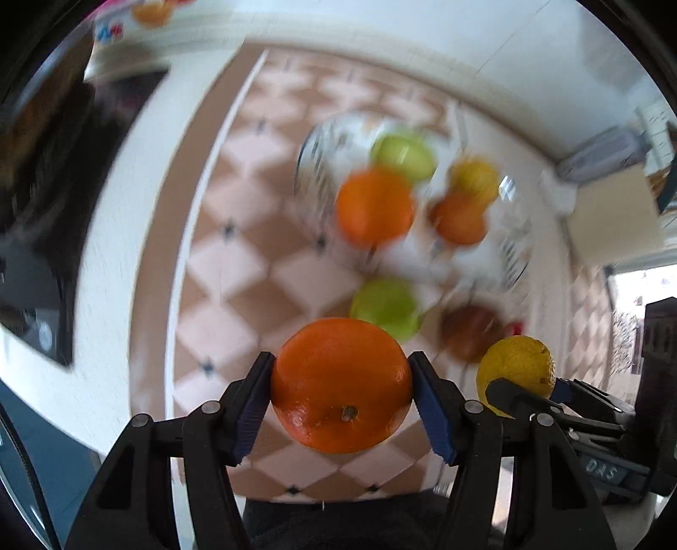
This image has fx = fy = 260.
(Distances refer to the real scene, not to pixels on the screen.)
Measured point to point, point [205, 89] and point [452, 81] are 14 inches apart.
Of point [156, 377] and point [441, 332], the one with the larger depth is point [441, 332].
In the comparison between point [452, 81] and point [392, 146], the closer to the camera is point [392, 146].
